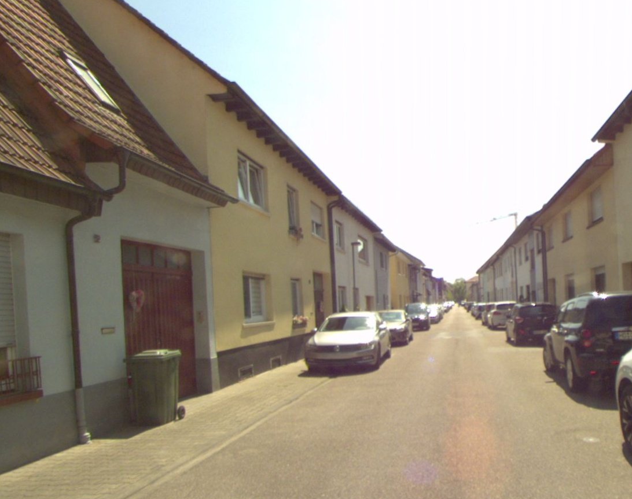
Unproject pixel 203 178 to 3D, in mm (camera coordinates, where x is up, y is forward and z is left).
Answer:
(1361, 11614, 2066)

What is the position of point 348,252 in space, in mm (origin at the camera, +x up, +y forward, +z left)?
(-181, 24536, -1728)

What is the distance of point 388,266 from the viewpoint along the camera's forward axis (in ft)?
123

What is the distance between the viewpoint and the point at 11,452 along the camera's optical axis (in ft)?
21.0

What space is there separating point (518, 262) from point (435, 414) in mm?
34186

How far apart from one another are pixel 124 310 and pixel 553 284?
2261 cm

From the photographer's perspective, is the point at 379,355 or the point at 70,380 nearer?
the point at 70,380

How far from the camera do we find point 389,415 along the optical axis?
307 inches

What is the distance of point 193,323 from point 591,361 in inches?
296

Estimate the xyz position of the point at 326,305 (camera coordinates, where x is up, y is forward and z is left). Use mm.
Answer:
(-2211, 21014, -602)

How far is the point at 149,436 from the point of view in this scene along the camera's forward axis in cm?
802

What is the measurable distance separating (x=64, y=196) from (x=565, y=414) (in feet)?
23.1

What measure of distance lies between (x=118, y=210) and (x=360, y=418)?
15.6ft

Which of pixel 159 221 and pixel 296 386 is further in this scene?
pixel 296 386

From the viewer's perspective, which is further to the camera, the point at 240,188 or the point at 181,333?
the point at 240,188

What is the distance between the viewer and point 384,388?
10.5 metres

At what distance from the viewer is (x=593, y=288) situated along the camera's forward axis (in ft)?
56.2

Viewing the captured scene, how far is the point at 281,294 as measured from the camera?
15.4 meters

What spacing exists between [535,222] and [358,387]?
18322mm

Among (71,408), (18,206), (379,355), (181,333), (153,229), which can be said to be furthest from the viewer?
(379,355)

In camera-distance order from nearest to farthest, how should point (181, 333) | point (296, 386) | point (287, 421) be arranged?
point (287, 421) → point (181, 333) → point (296, 386)

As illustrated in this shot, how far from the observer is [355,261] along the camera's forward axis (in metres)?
24.7

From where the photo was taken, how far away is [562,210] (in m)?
21.1
